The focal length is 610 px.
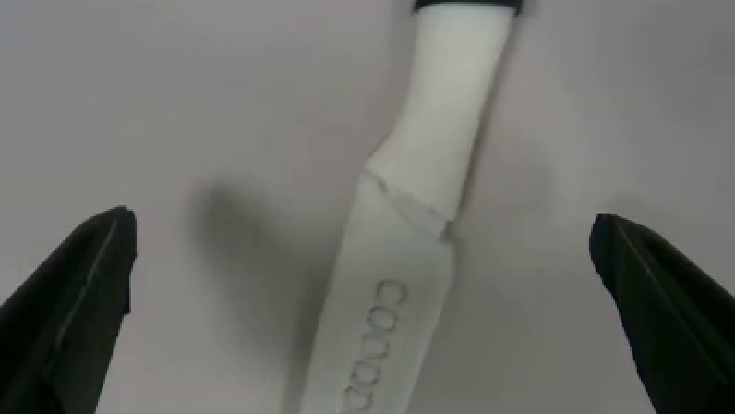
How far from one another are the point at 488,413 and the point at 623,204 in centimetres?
6.1

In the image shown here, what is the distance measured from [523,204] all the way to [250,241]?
6.6 centimetres

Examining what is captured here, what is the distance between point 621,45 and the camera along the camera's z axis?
14.5cm

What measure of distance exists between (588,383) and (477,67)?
0.271 ft

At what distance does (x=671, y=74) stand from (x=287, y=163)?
0.09 meters

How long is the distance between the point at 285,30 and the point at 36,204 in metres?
0.07

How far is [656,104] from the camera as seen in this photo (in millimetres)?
146

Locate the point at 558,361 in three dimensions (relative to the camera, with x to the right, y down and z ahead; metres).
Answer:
(0.047, 0.038, 0.151)

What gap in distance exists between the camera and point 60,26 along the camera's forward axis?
138mm

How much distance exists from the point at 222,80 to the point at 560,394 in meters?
0.11

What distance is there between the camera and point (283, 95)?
14.1 cm

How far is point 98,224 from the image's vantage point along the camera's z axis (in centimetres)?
10.6

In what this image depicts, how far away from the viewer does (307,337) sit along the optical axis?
14.7cm

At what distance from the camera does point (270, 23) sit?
0.459 feet

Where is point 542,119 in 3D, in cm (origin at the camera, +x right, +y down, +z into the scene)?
(4.0, -2.0, 14.5)

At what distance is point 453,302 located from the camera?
0.486 feet

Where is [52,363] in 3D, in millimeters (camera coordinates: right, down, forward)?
(-43, 21, 78)

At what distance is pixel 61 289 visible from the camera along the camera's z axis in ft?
0.30
